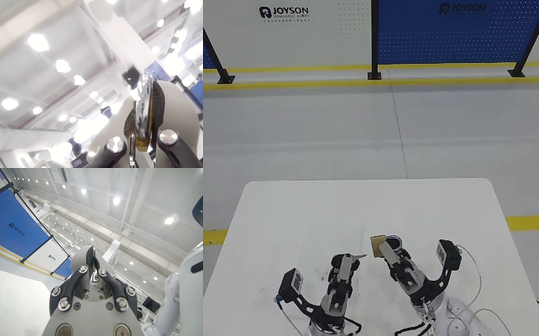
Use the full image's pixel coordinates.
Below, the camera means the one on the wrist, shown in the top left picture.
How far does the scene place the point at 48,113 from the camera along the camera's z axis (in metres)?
5.24

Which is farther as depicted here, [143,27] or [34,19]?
[143,27]

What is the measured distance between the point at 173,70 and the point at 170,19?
153.2 centimetres

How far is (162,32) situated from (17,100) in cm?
384.6

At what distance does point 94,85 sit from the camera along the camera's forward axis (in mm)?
5273

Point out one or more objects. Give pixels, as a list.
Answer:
- padlock (140, 128)

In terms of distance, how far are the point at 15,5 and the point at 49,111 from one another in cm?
307.1

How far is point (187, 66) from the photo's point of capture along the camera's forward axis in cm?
505.8

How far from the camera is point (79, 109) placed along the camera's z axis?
579.6 cm

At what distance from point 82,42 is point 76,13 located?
696 millimetres

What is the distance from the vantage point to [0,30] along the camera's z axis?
2.59m

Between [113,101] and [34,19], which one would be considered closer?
[34,19]

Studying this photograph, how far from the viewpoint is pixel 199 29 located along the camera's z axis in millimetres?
4955

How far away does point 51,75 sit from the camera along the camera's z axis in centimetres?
421.2

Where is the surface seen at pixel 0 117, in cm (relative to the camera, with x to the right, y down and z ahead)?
(-220.2, 75.5, 446.0)

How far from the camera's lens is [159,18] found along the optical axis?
4.35 meters

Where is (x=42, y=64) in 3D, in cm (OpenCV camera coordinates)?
(-110.5, -35.7, 378.8)
